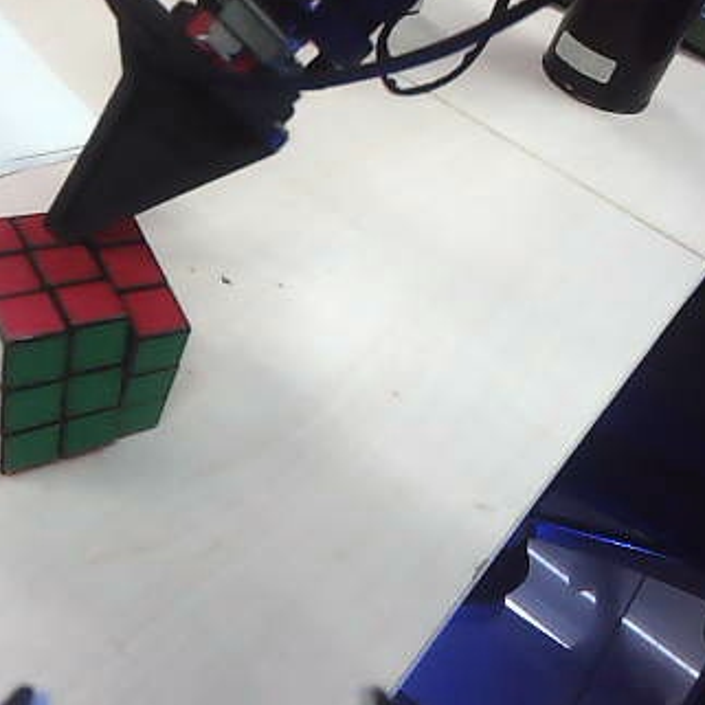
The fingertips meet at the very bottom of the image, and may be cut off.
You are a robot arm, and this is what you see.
Along the direction of approach, how far does the cube at (66, 328) lie ahead of the tips?

0.181 m

Which way is the cube at (66, 328) from the gripper, left or right?

left

